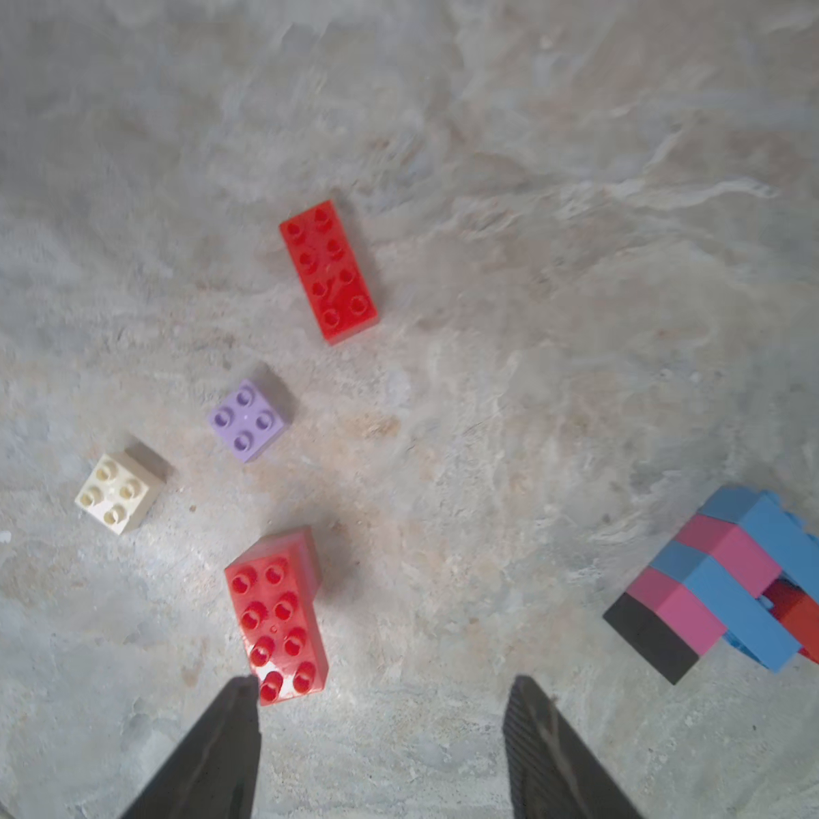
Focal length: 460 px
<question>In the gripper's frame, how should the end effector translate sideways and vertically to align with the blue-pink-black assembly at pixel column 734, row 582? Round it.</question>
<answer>right by 18 cm, down by 8 cm</answer>
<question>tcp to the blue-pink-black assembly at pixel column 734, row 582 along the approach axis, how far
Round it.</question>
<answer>11 cm</answer>
